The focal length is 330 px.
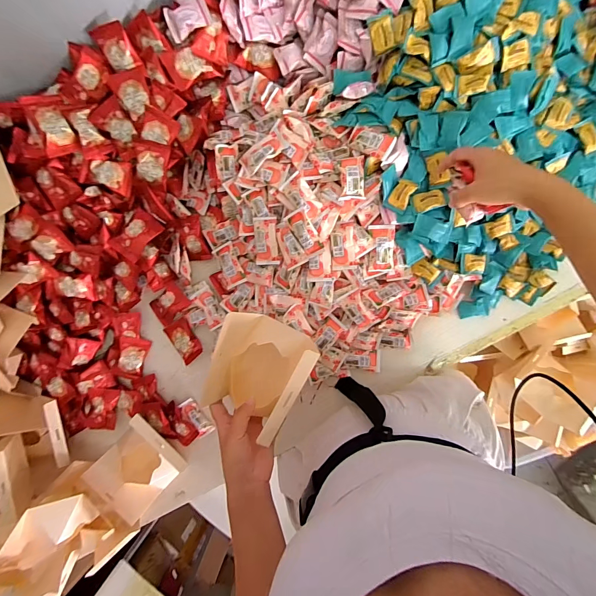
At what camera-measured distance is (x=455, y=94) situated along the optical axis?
0.46m

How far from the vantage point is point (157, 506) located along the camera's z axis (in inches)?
24.18

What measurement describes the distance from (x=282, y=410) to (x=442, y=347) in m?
0.33

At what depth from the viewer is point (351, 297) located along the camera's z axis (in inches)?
21.02

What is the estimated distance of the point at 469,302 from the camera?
559 millimetres

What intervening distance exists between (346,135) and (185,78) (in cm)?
24.9

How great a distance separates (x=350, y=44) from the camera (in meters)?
0.47

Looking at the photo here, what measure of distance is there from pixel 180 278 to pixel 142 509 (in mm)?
423

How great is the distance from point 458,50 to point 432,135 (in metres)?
0.11

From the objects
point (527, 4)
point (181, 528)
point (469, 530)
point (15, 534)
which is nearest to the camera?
point (469, 530)

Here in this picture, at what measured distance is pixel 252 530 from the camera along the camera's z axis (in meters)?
0.36

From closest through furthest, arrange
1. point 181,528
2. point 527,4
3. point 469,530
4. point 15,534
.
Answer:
point 469,530
point 527,4
point 15,534
point 181,528

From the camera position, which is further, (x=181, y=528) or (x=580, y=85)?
(x=181, y=528)

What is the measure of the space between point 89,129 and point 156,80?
12.4 cm

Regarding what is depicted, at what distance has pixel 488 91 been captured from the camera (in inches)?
18.11

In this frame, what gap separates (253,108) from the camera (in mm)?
531

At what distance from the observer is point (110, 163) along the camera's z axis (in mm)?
523

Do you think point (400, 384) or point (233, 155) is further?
point (400, 384)

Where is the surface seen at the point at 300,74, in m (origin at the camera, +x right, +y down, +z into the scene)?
(0.004, -0.336, 0.503)

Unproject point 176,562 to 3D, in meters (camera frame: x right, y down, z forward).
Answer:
(-0.395, 0.862, 1.093)

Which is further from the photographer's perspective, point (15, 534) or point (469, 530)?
point (15, 534)

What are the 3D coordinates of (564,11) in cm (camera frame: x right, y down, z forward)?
(36.4, -39.1, 45.8)

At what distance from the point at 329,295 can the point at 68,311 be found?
0.45 meters
